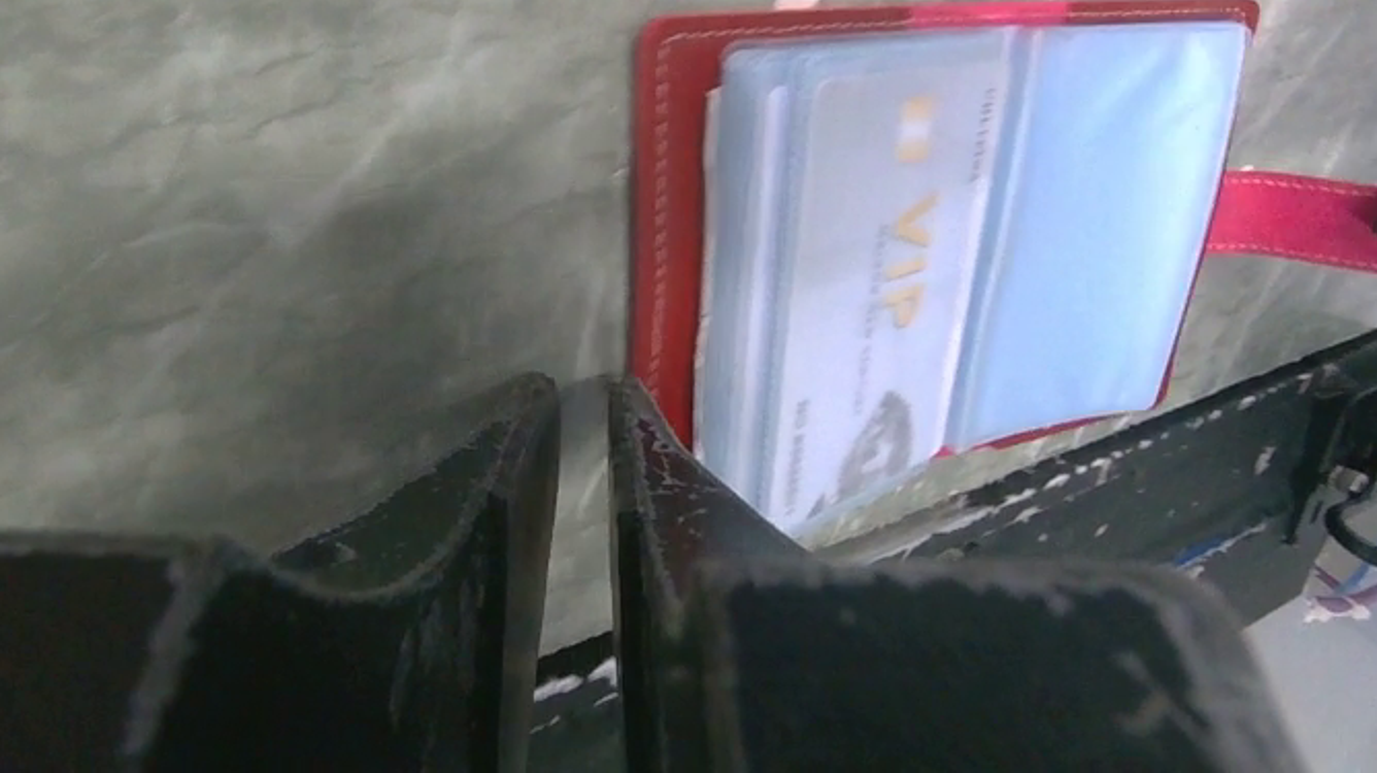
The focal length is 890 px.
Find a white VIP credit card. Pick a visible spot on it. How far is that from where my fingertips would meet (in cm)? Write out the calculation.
Where the fingertips would meet: pixel (579, 388), depth ~ 14.9 cm
White VIP credit card: pixel (899, 97), depth ~ 15.0 cm
Ahead = object depth - fingertip depth = 15.0 - 14.9 = 0.1 cm
Right of the fingertips ~ 5.4 cm
Down from the fingertips ~ -4.9 cm
Total distance = sqrt(ahead**2 + right**2 + down**2) = sqrt(0.1**2 + 5.4**2 + (-4.9)**2) = 7.3 cm
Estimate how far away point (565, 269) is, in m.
0.15
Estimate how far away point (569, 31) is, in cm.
13.3
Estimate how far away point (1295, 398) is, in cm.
32.1
